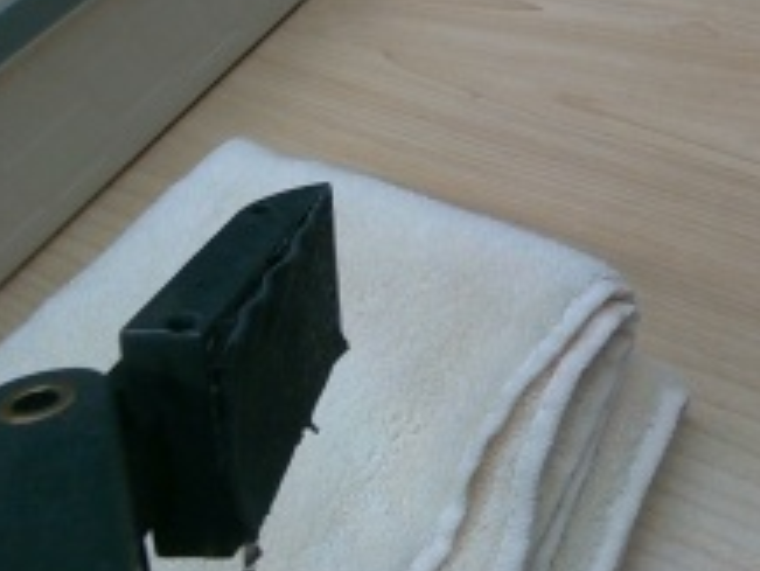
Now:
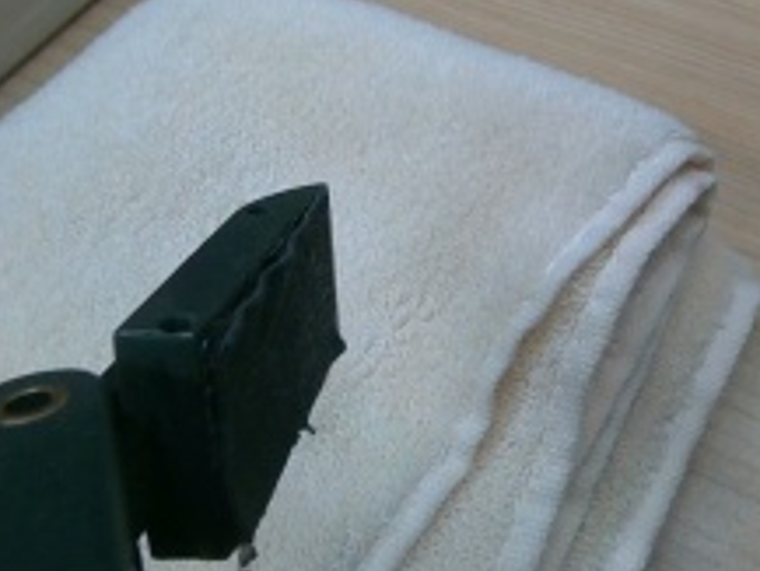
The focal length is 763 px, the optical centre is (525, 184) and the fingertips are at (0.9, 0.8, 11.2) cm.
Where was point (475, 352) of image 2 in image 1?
[452, 456]
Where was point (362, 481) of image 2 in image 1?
[367, 564]
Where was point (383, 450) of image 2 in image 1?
[383, 538]
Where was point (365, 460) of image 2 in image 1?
[370, 547]
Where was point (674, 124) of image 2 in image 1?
[600, 267]
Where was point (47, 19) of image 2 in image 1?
[90, 185]
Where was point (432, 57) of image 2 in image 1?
[414, 220]
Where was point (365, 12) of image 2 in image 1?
[361, 184]
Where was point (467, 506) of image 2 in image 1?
out of view
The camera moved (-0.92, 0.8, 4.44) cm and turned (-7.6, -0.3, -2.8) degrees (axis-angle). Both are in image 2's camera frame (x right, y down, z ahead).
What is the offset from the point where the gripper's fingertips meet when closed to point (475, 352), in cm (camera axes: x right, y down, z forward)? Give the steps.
In image 1: (452, 456)
Lens distortion: small
Corrected for the turn = (452, 456) rotated by (7.6, 0.3, 2.8) degrees = (448, 343)
Disparity in x = 448 - 475 = -27 px
Pixels from centre = 448 - 525 = -77 px
Depth = (focal length · move right - pixels from centre · move ahead) / disparity = (763 · (-0.92) - (-77) · 4.44) / (-27) = (-701.96 - (-341.88)) / (-27) = -360.08 / (-27) = 13.3 cm
Right of the camera = (x - centre x) · depth / focal length = (475 - 525) · 13.3 / 763 = -0.9 cm
Down from the camera = (y - centre y) · depth / focal length = (352 - 184) · 13.3 / 763 = 2.9 cm
Offset = (right, down, depth) - fingertips = (-0.9, 2.9, 13.3) - (0.9, 0.8, 11.2) = (-1.8, 2.1, 2.1) cm
Between the fingers? no
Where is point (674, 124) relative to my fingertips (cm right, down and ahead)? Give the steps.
In image 1: (600, 267)
Lens distortion: small
Corrected for the turn = (600, 267) rotated by (7.6, 0.3, 2.8) degrees = (602, 169)
Disparity in x = 602 - 674 = -72 px
Pixels from centre = 602 - 525 = 77 px
Depth = (focal length · move right - pixels from centre · move ahead) / disparity = (763 · (-0.92) - 77 · 4.44) / (-72) = (-701.96 - 341.88) / (-72) = -1043.84 / (-72) = 14.5 cm
Right of the camera = (x - centre x) · depth / focal length = (674 - 525) · 14.5 / 763 = 2.8 cm
Down from the camera = (y - centre y) · depth / focal length = (124 - 184) · 14.5 / 763 = -1.1 cm
Offset = (right, down, depth) - fingertips = (2.8, -1.1, 14.5) - (0.9, 0.8, 11.2) = (1.9, -1.9, 3.3) cm
Between the fingers? no
